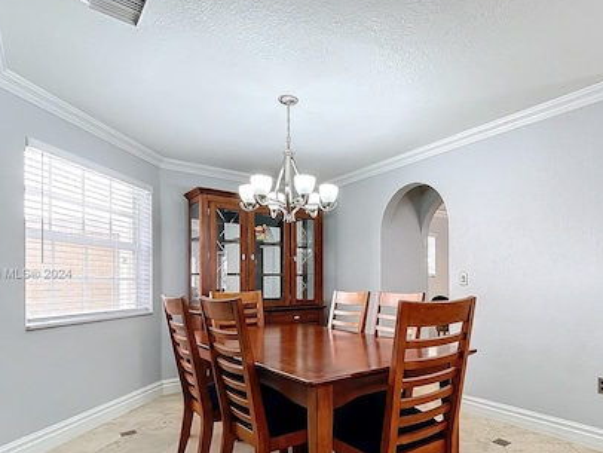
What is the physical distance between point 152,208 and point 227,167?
0.89 metres

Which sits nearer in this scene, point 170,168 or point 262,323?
point 262,323

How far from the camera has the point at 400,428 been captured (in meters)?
1.48

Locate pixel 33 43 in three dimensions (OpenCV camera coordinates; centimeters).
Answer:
(-132, -89, 235)

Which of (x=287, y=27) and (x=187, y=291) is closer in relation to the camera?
(x=287, y=27)

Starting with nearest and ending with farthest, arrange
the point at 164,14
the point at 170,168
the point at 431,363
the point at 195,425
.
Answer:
1. the point at 431,363
2. the point at 164,14
3. the point at 195,425
4. the point at 170,168

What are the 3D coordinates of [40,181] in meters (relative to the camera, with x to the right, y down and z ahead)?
(-1.70, -0.27, 2.99)

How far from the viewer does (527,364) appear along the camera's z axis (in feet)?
8.68

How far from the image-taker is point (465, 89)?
257 cm

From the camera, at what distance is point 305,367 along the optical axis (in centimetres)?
162

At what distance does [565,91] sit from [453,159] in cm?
105

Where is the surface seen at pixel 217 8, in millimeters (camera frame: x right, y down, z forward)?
(-345, -942, 1953)

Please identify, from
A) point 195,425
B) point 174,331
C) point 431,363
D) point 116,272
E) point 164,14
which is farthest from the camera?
point 116,272

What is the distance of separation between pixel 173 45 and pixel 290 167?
3.20 ft

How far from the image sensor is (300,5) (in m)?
1.89

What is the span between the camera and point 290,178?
9.24 ft

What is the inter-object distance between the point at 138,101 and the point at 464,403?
11.0 feet

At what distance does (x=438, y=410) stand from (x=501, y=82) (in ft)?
6.63

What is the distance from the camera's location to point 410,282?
170 inches

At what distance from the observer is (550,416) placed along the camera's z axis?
2.46 metres

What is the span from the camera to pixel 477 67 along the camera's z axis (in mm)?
2297

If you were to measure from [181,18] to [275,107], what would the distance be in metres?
0.97

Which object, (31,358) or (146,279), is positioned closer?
(31,358)
